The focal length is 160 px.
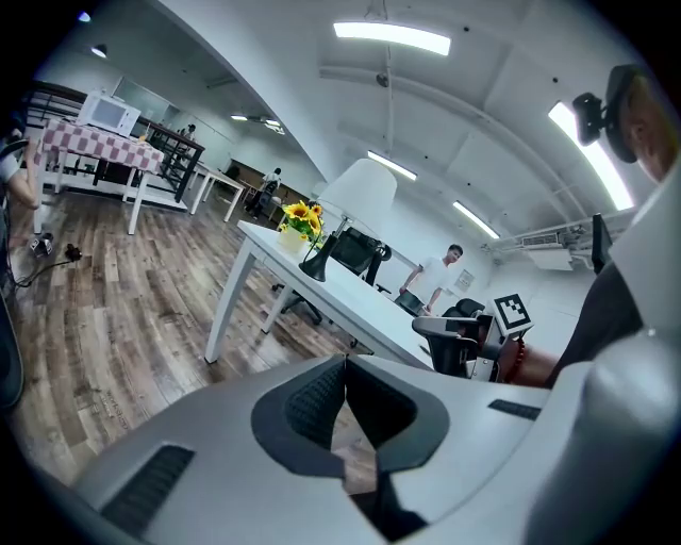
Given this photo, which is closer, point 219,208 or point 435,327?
point 435,327

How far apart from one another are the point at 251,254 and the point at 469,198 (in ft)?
13.732

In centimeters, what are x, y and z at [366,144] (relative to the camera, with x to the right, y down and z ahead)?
(58.1, -313.7, 324.0)

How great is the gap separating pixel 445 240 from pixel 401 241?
1171mm

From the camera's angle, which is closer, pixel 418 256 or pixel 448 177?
pixel 448 177

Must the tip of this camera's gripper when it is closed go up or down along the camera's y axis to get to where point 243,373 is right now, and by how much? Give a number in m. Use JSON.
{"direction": "down", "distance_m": 0.502}

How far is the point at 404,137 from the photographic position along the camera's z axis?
254.3 cm

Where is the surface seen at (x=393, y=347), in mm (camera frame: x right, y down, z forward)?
(135, 195, 397)

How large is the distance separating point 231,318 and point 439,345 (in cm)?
127.4

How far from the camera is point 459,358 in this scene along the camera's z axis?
0.189 metres

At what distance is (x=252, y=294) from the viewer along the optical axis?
143.2cm

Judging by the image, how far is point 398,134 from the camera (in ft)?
8.348

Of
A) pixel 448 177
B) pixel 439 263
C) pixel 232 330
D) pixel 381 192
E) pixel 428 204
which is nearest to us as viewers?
pixel 381 192

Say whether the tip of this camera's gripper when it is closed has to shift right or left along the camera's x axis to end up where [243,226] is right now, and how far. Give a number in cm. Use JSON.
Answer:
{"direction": "left", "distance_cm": 35.5}

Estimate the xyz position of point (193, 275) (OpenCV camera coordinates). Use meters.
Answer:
(-1.256, 0.007, 1.071)

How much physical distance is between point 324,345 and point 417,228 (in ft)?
12.155

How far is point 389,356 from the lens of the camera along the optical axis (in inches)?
15.92

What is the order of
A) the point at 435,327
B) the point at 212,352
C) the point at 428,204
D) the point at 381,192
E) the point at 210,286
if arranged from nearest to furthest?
1. the point at 435,327
2. the point at 381,192
3. the point at 212,352
4. the point at 210,286
5. the point at 428,204

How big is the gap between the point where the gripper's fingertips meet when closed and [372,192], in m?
0.388

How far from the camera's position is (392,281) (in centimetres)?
399.8

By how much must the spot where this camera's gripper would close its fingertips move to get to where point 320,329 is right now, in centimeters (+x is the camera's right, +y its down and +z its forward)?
(-22.8, 51.1, 147.9)

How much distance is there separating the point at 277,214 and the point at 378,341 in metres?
4.872

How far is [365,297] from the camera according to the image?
0.660m

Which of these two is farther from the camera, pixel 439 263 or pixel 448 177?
pixel 448 177

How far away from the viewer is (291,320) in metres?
1.442

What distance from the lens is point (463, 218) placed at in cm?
349.0

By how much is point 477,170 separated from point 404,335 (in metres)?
3.477
